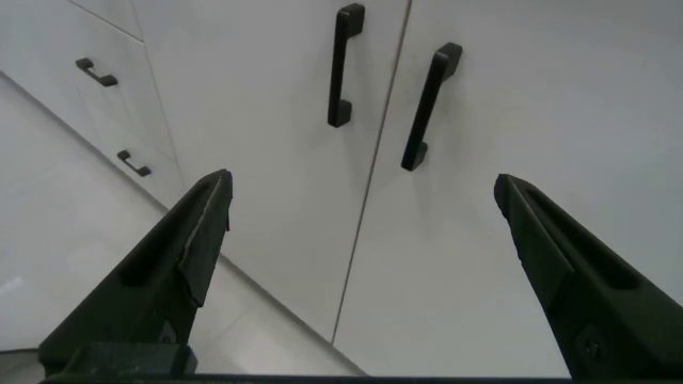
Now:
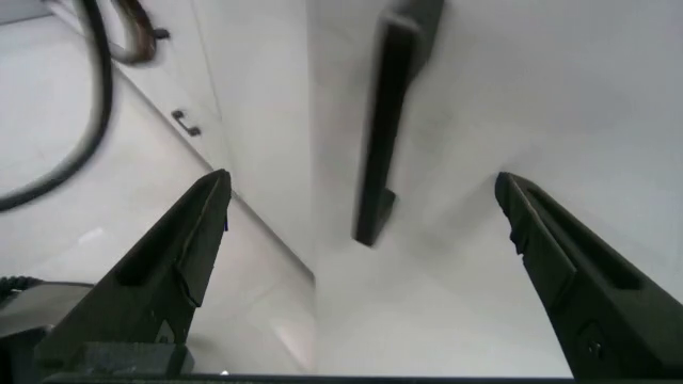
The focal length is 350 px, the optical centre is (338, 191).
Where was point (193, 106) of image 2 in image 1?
[142, 146]
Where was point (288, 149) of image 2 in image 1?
[252, 189]
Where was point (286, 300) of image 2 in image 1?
[253, 327]
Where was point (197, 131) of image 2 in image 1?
[147, 171]
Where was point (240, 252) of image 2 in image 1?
hidden
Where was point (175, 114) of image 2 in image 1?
[121, 156]
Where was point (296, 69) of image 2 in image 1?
[258, 122]
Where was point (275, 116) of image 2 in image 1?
[238, 160]
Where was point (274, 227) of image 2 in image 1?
[238, 259]
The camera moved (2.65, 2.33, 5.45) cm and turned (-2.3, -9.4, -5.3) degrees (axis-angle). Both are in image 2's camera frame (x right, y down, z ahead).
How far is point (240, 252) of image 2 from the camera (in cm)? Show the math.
Same point in image 1: hidden, so can't triangulate
Depth ≈ 82.0 cm
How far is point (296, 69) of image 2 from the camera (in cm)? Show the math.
Same point in image 1: (258, 122)
Lens distortion: small
With the camera's turn undone = (258, 122) rotated by (2.3, 9.4, 5.3) degrees = (323, 105)
Shift in y = 105 - 69 = 36 px
Pixels from centre = 105 - 191 = -86 px
Depth = (focal length × move down - pixels from centre × move ahead) / shift = (350 × 2.33 - (-86) × 5.45) / 36 = (815.5 - (-468.7)) / 36 = 1284.2 / 36 = 35.7 cm
